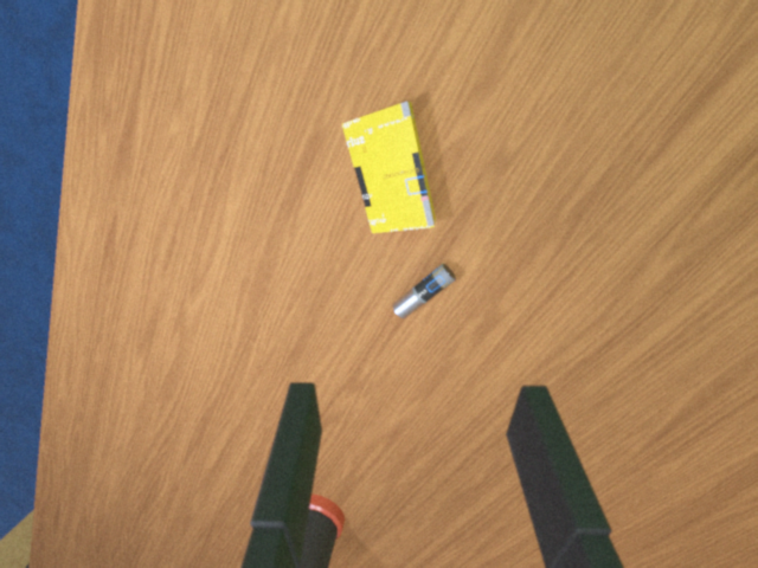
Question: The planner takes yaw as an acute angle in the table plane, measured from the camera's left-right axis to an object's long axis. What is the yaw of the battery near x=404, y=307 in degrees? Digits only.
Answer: 45

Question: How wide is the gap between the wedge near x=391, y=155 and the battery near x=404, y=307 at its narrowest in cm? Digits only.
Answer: 4

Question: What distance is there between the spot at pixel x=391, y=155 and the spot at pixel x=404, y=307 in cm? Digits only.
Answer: 15

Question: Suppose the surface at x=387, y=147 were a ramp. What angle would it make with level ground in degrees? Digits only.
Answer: 23

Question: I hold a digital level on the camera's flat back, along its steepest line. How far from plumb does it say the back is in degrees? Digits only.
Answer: 63

